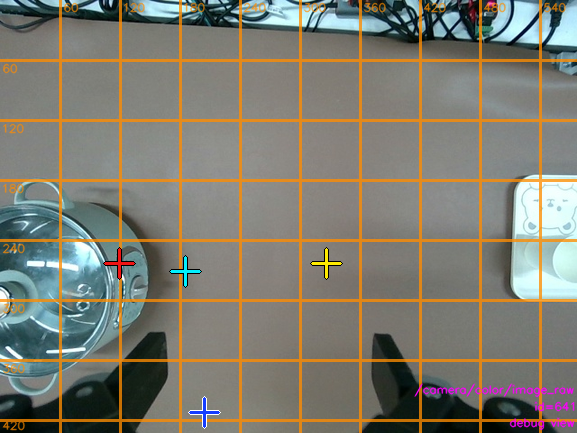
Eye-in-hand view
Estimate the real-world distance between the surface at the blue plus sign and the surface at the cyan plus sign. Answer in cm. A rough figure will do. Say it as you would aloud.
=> Twenty-five centimetres.
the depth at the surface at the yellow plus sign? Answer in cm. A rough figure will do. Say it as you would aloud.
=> Sixty-one centimetres.
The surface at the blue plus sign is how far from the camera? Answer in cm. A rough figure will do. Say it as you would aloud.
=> Sixty-two centimetres.
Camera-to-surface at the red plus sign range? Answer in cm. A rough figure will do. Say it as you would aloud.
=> Fifty centimetres.
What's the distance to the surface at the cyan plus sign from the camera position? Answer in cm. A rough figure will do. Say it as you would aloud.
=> Sixty-one centimetres.
